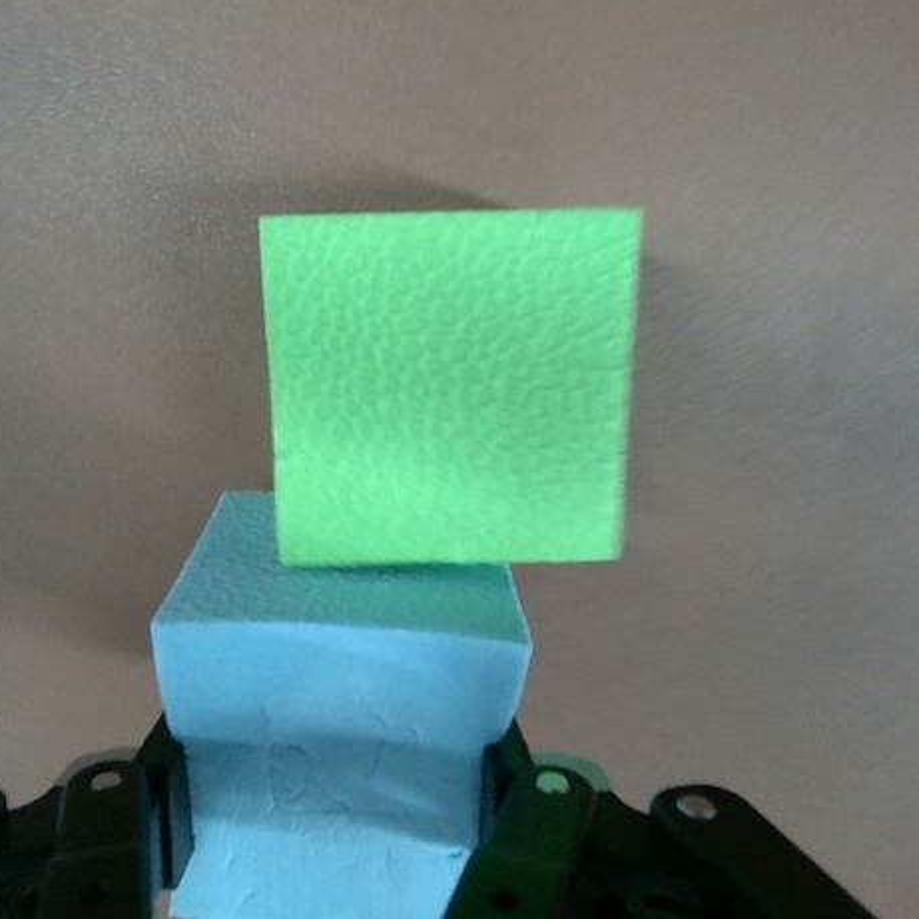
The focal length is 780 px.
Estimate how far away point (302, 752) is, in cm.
13.0
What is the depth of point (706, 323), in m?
0.186
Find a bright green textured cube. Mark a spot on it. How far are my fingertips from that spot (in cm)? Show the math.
Where the fingertips would meet: pixel (342, 740), depth: about 16.4 cm
Bright green textured cube: pixel (449, 385), depth: about 12.7 cm
Ahead = object depth - fingertip depth = 12.7 - 16.4 = -3.7 cm
Right of the fingertips: about 2.0 cm
Down from the fingertips: about -7.3 cm
Distance = sqrt(ahead^2 + right^2 + down^2) = sqrt((-3.7)^2 + 2.0^2 + (-7.3)^2) = 8.4 cm
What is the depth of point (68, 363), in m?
0.188
